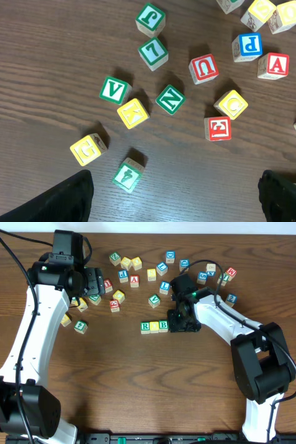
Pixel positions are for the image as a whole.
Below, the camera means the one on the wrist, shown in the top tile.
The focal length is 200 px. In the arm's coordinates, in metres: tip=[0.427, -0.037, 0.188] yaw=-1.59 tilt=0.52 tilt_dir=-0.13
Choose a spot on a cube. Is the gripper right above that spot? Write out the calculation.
Cube: pixel (274, 64)
Going straight down, the gripper lands at: (165, 142)
Offset right in the picture ≈ 0.143 m
Offset up in the picture ≈ 0.108 m
Picture right, in the arm's axes = (cos(yaw), sin(yaw)) = (cos(-1.59), sin(-1.59)) = (-0.019, -1.000)
Picture up, in the arm's axes = (-sin(yaw), cos(yaw)) = (1.000, -0.019)
Move = offset right × picture right + offset up × picture up = 0.143 × (-0.019, -1.000) + 0.108 × (1.000, -0.019) = (0.105, -0.145) m
Goal = tip + move = (0.427, -0.037) + (0.105, -0.145) = (0.532, -0.182) m
Length of the move = √(0.105² + (-0.145)²) = 0.179 m
Lined up (within 0.02 m)? 0.179 ≥ 0.02, so no
